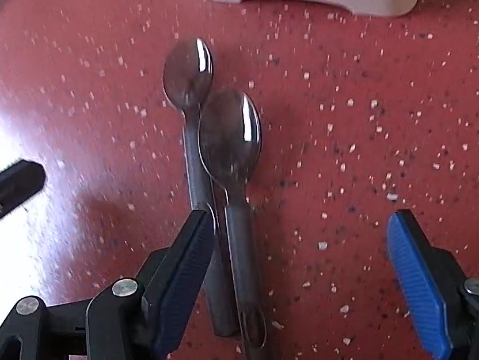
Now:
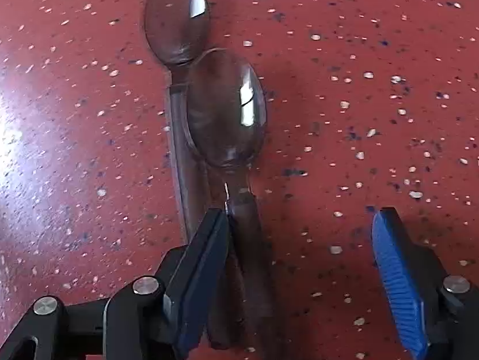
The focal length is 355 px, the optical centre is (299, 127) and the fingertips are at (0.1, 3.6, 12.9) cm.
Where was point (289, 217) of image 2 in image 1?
[283, 219]
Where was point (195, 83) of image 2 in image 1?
[206, 117]
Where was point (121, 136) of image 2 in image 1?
[148, 162]
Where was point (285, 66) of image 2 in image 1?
[281, 100]
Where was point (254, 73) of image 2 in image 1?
[252, 104]
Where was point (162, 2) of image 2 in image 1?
[182, 55]
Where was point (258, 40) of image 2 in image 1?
[260, 81]
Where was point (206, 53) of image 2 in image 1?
[216, 93]
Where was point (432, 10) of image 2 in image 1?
[406, 43]
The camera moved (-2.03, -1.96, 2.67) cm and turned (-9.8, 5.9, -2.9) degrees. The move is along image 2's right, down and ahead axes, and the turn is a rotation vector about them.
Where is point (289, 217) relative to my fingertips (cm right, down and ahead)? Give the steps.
Same point in image 1: (283, 219)
Lens distortion: small
Corrected for the turn = (283, 219) rotated by (9.8, -5.9, 2.9) degrees = (244, 155)
Shift in y = 155 − 217 = -62 px
Pixels from centre = 155 − 127 = 28 px
Depth = (focal length × move down − pixels from centre × move ahead) / shift = (355 × (-1.96) − 28 × 2.67) / (-62) = (-695.8 − 74.76) / (-62) = -770.56 / (-62) = 12.4 cm
Right of the camera = (x − centre x) × depth / focal length = (289 − 299) × 12.4 / 355 = -0.3 cm
Down from the camera = (y − centre y) × depth / focal length = (217 − 127) × 12.4 / 355 = 3.1 cm
Offset = (right, down, depth) − fingertips = (-0.3, 3.1, 12.4) − (0.1, 3.6, 12.9) = (-0.4, -0.5, -0.5) cm
Would the fingertips close on that exact spot? yes
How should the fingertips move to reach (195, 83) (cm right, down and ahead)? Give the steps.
Same point in image 1: (206, 117)
Lens distortion: small
Corrected for the turn = (206, 117) rotated by (9.8, -5.9, 2.9) degrees = (165, 48)
Shift in y = 48 − 83 = -35 px
Pixels from centre = 48 − 127 = -79 px
Depth = (focal length × move down − pixels from centre × move ahead) / shift = (355 × (-1.96) − (-79) × 2.67) / (-35) = (-695.8 − (-210.93)) / (-35) = -484.87 / (-35) = 13.9 cm
Right of the camera = (x − centre x) × depth / focal length = (195 − 299) × 13.9 / 355 = -4.1 cm
Down from the camera = (y − centre y) × depth / focal length = (83 − 127) × 13.9 / 355 = -1.7 cm
Offset = (right, down, depth) − fingertips = (-4.1, -1.7, 13.9) − (0.1, 3.6, 12.9) = (-4.2, -5.3, 1.0) cm
Would the fingertips close on that exact spot? no
